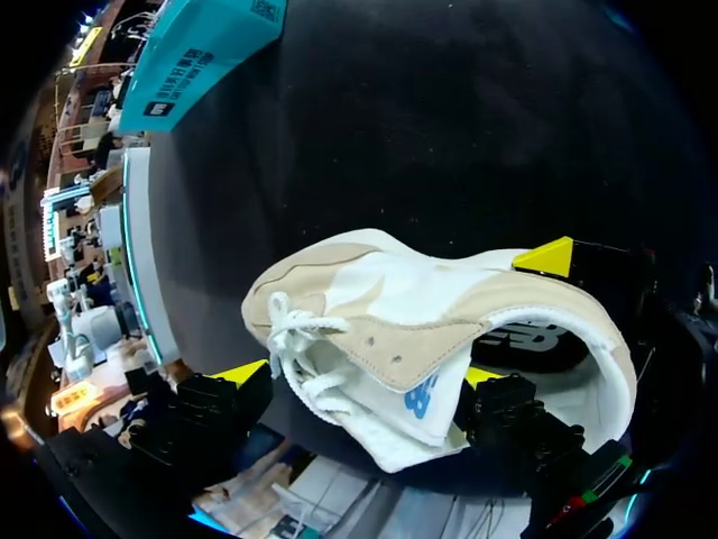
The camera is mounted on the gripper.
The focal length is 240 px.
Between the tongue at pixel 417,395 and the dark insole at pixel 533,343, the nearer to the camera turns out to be the tongue.
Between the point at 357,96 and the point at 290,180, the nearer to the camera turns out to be the point at 357,96.
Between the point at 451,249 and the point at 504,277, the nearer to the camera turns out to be the point at 504,277.
